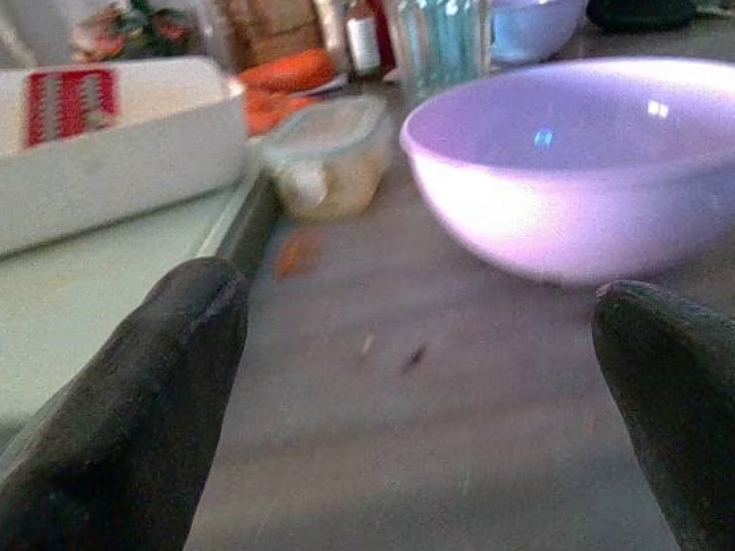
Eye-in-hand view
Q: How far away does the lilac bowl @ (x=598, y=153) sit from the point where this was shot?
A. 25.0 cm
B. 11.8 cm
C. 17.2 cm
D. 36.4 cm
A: A.
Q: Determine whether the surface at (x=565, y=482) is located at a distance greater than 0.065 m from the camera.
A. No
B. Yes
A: B.
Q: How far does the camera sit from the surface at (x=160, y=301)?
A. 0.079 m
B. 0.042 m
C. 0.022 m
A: A.
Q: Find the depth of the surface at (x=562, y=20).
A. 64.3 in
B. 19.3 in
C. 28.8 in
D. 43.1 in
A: B.
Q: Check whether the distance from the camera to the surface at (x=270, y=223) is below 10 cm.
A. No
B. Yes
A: A.
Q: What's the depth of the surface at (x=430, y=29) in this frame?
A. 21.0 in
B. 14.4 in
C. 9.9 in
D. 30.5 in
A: B.
